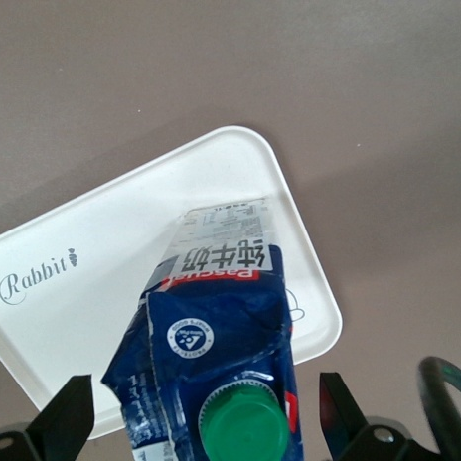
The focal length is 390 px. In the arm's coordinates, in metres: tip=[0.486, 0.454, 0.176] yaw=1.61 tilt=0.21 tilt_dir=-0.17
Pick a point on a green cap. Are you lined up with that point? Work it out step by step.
Green cap: pixel (243, 421)
Spot straight below the gripper: (206, 379)
Offset right in the image ≈ 0.016 m
Offset up in the image ≈ 0.016 m, after correcting for the viewing angle (in raw pixels, the point is below the landing spot)
Image right, in the arm's axes = (cos(yaw), sin(yaw)) = (cos(1.61), sin(1.61)) = (-0.039, 0.999)
Image up, in the arm's axes = (-sin(yaw), cos(yaw)) = (-0.999, -0.039)
Move = offset right × image right + offset up × image up = 0.016 × (-0.039, 0.999) + 0.016 × (-0.999, -0.039) = (-0.017, 0.015) m
New position = tip + move = (0.486, 0.454) + (-0.017, 0.015) = (0.469, 0.469) m
Distance to move = √((-0.017)² + 0.015²) = 0.023 m
Lined up (within 0.02 m)? 0.023 ≥ 0.02, so no
